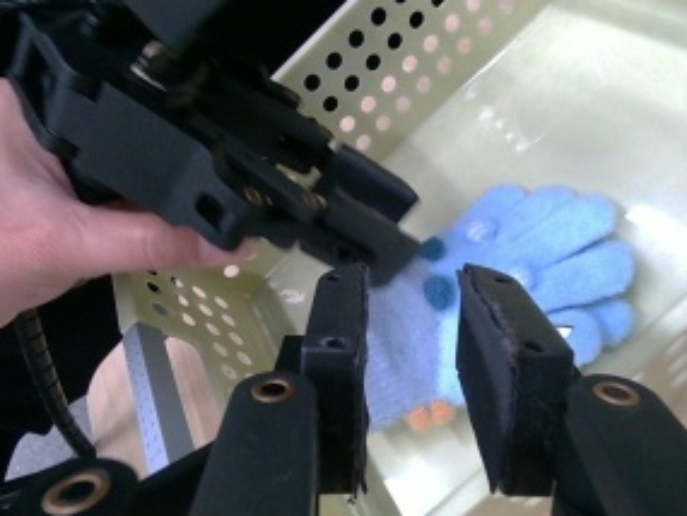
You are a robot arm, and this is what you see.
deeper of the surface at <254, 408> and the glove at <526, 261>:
The glove at <526, 261>.
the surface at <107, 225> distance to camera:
6.8 inches.
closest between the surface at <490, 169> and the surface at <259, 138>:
The surface at <259, 138>.
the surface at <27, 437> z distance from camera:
48.9 inches.
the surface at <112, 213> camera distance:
6.9 inches.
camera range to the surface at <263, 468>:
2.0 inches.
